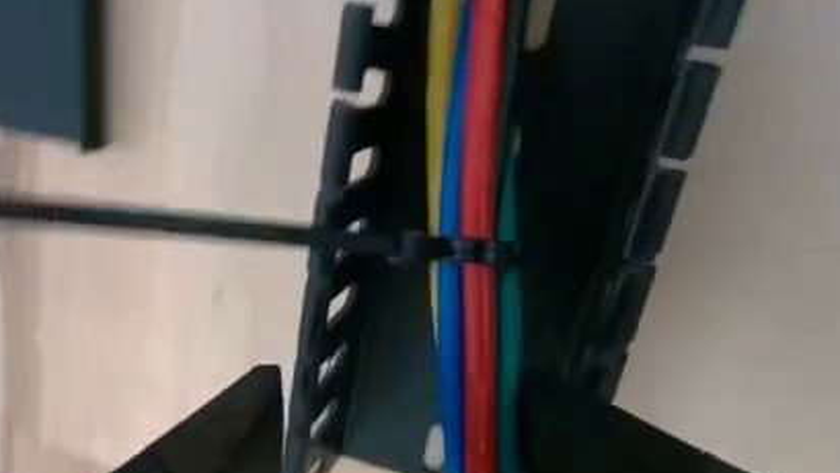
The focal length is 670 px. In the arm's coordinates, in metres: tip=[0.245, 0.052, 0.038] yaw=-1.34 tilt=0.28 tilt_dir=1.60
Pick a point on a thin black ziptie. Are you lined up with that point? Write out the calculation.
Thin black ziptie: pixel (434, 247)
Going straight down, the gripper lands at: (447, 319)
Offset right in the picture ~ 0.004 m
Offset up in the picture ~ 0.027 m
Picture right, in the arm's axes = (cos(yaw), sin(yaw)) = (cos(-1.34), sin(-1.34)) = (0.229, -0.973)
Picture up, in the arm's axes = (-sin(yaw), cos(yaw)) = (0.973, 0.229)
Move = offset right * picture right + offset up * picture up = 0.004 * (0.229, -0.973) + 0.027 * (0.973, 0.229) = (0.027, 0.002) m
New position = tip + move = (0.245, 0.052) + (0.027, 0.002) = (0.272, 0.054) m
Distance to move = sqrt(0.027**2 + 0.002**2) = 0.027 m
Lined up (within 0.02 m)? 0.027 >= 0.02, so no
